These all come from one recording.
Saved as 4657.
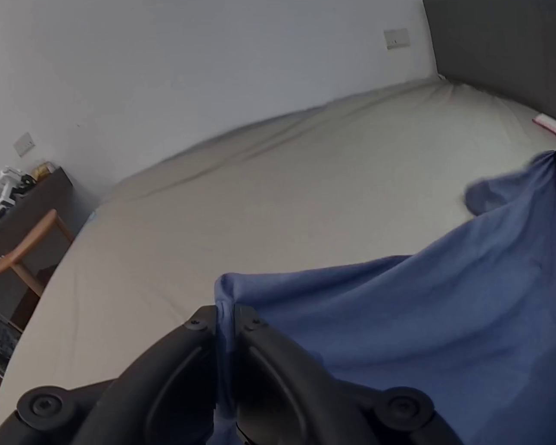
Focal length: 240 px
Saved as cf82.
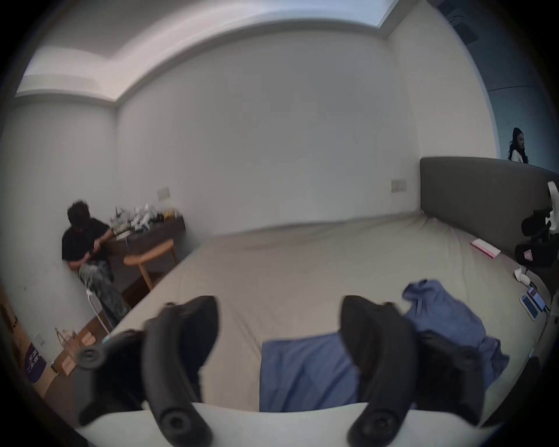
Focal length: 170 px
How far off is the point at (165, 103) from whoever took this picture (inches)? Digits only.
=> 42.7
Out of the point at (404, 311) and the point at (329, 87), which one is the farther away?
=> point at (329, 87)
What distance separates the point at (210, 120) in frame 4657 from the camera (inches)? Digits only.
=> 41.6
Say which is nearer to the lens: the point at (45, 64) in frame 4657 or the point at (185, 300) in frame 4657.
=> point at (185, 300) in frame 4657
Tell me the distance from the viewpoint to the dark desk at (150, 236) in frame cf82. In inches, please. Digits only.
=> 39.9
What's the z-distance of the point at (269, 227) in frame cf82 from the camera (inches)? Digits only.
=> 54.4
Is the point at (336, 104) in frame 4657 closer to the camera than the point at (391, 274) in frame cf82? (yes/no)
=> No
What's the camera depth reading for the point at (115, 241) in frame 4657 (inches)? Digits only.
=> 26.1
